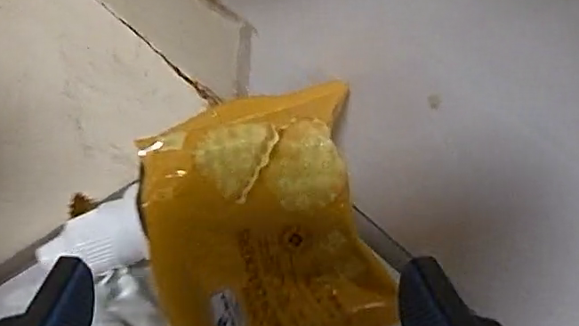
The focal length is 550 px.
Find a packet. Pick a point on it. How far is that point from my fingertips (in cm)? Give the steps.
Where the fingertips would meet: pixel (251, 269), depth ≈ 12.9 cm
Packet: pixel (266, 277), depth ≈ 13.2 cm
Ahead = object depth − fingertip depth = 13.2 − 12.9 = 0.3 cm
Right of the fingertips ≈ 0.4 cm
Down from the fingertips ≈ 0.3 cm
Total distance = √(ahead² + right² + down²) = √(0.3² + 0.4² + 0.3²) = 0.6 cm
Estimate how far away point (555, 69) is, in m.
0.11
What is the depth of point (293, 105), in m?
0.14
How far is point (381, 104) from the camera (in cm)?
15.6
